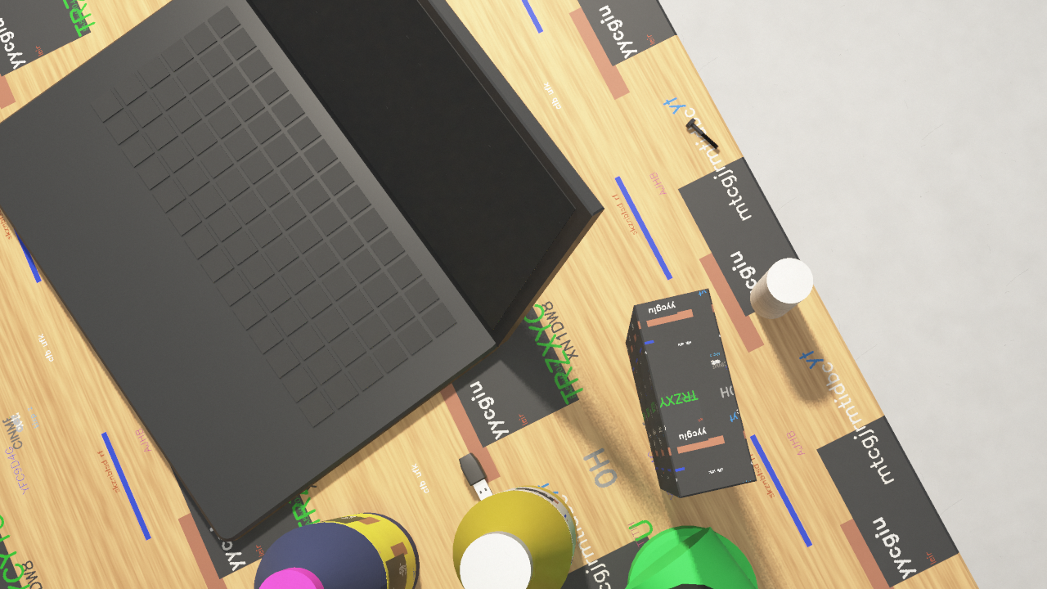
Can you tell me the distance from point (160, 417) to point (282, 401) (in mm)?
79

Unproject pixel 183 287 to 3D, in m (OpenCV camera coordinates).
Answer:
(-0.218, -0.004, 0.736)

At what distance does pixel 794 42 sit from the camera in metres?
1.687

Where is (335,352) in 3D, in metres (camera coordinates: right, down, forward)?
(-0.118, 0.036, 0.722)

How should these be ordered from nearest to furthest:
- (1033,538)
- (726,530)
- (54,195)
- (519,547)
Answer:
(519,547) < (726,530) < (54,195) < (1033,538)

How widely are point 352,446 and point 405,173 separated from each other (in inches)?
6.78

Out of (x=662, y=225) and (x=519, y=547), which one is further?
(x=662, y=225)

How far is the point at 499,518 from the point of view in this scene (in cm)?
54.7

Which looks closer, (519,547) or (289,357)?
(519,547)

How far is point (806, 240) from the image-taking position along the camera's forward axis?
1.645 m

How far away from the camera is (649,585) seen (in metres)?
0.589

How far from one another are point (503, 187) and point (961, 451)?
47.17 inches

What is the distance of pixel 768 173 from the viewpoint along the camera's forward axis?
1662mm

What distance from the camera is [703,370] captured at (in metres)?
0.539

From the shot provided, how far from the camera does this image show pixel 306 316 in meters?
0.728

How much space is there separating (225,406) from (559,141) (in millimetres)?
272

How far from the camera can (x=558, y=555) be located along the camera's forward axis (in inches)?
21.91
